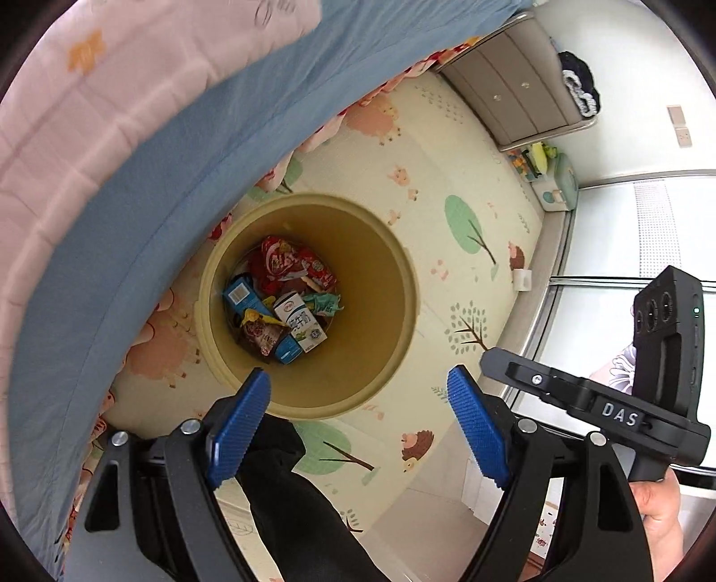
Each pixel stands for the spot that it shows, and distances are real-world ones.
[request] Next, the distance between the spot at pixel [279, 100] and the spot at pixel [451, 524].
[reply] 1.496 m
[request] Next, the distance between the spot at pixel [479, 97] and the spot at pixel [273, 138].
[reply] 0.930 m
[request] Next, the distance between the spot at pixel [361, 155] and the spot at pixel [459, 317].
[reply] 0.540 m
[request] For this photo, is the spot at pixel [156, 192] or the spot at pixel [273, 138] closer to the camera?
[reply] the spot at pixel [156, 192]
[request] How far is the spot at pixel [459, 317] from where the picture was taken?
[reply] 0.798 m
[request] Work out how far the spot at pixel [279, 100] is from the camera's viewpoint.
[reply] 0.175 m
